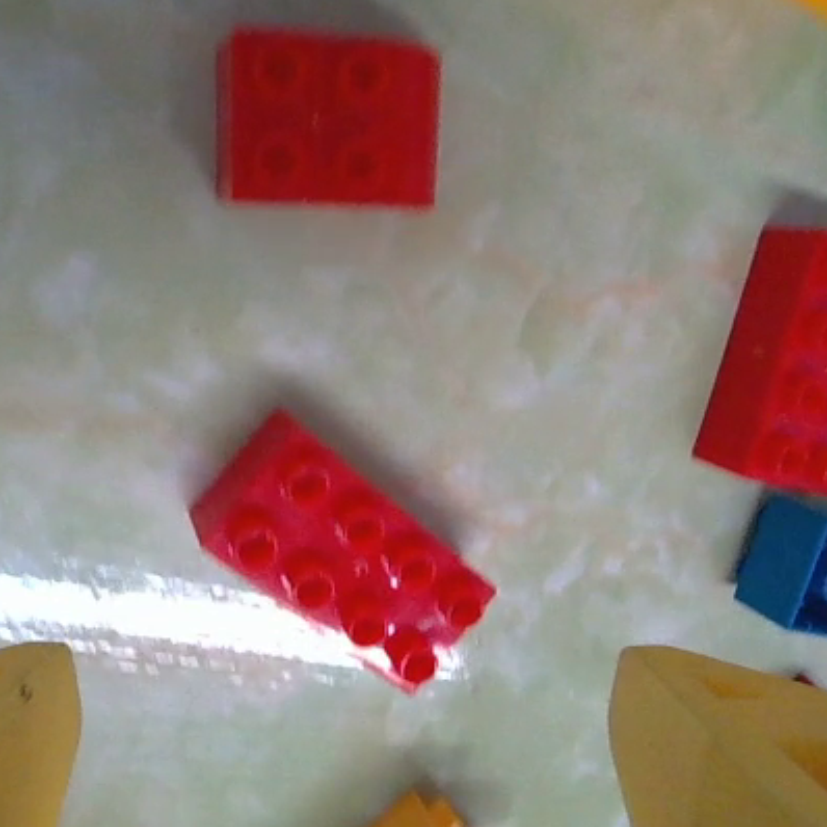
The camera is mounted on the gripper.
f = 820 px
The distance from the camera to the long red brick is 6.8 inches.
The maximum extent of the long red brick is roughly 2.6 inches.
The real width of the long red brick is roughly 1.2 inches.
